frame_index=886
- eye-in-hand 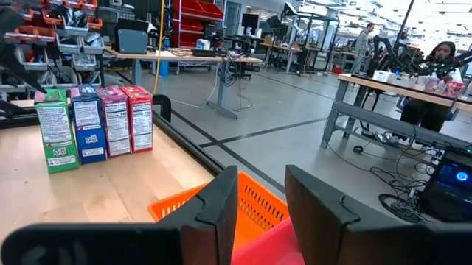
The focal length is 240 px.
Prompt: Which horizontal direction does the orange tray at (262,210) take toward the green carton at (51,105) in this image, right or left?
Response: Left

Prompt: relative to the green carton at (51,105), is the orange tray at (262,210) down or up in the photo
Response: Down

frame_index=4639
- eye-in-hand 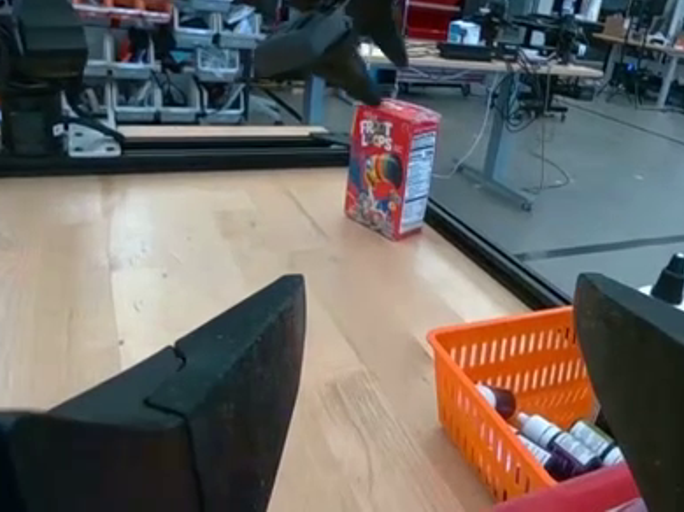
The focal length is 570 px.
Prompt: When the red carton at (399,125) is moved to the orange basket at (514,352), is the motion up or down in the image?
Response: Down

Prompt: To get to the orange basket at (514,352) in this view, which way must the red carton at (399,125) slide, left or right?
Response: Right

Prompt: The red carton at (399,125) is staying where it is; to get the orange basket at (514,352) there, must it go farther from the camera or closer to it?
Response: Farther

